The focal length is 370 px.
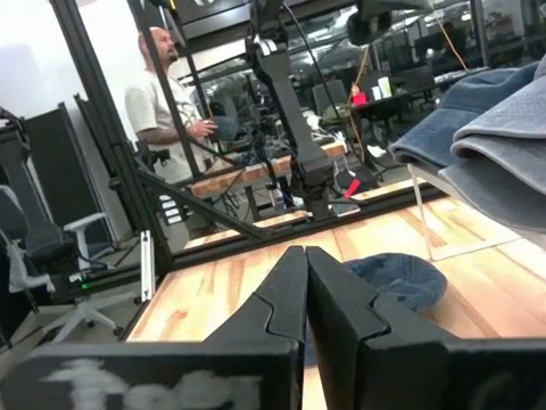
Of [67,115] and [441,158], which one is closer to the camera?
[441,158]

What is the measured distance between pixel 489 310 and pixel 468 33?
14.915 feet

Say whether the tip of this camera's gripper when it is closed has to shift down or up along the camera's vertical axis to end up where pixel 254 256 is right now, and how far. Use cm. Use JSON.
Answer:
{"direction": "down", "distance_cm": 9.1}

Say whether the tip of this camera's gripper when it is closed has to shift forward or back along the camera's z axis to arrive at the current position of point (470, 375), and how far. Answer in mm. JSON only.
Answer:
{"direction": "back", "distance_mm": 74}

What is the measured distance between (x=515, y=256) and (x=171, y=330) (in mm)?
519

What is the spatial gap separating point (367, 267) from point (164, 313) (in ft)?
1.202

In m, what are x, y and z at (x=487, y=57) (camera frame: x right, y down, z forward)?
(2.386, -1.639, 4.050)

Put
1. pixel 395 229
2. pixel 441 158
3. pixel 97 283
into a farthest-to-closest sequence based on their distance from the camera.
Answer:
pixel 97 283, pixel 395 229, pixel 441 158

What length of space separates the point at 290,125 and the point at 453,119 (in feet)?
1.365

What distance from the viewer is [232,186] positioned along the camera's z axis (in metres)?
1.965

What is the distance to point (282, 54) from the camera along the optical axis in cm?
75.8

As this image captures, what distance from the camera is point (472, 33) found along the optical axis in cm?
401.8

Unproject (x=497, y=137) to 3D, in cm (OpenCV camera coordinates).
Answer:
(15.1, -4.5, 24.4)

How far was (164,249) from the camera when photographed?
838 mm

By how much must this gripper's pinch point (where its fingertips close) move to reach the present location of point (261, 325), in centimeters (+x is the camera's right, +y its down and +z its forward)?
(-1.4, 0.2, -4.6)

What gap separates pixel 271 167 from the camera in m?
1.915

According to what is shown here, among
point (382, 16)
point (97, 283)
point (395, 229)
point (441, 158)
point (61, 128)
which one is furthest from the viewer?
point (61, 128)

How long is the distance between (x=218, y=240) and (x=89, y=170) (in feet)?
10.055

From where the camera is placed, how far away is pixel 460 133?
0.272 m

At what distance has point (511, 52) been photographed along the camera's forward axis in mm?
4010

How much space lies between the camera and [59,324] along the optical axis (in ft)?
9.181

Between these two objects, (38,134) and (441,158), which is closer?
(441,158)

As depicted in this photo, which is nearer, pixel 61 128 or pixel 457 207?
pixel 457 207

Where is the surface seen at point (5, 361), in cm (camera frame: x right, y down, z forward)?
(-178.1, 104.0, 245.3)

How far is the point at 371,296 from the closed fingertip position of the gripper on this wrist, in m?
0.037

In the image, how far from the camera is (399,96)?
4238 millimetres

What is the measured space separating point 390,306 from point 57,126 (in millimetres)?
3980
